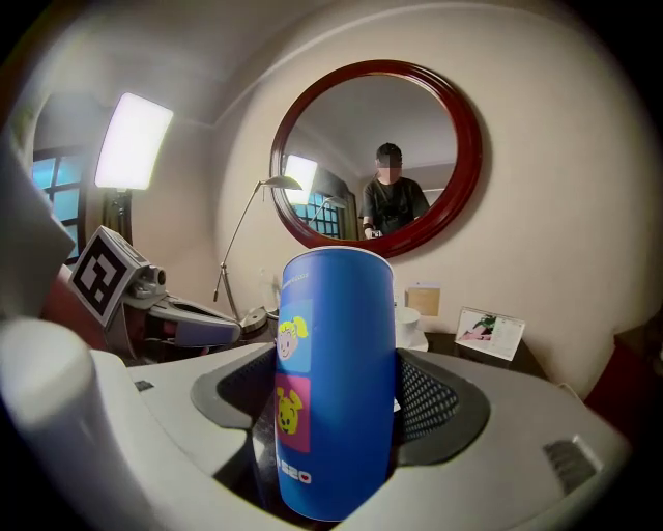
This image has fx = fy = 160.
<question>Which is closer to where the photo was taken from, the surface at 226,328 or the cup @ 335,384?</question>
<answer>cup @ 335,384</answer>
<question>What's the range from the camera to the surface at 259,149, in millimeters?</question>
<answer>655</answer>
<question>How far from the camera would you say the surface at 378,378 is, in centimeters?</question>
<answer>7.7</answer>
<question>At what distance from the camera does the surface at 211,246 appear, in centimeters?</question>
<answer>101.4</answer>
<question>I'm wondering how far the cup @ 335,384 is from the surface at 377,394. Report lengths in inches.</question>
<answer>1.1</answer>
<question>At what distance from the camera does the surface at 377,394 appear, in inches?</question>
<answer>2.9</answer>
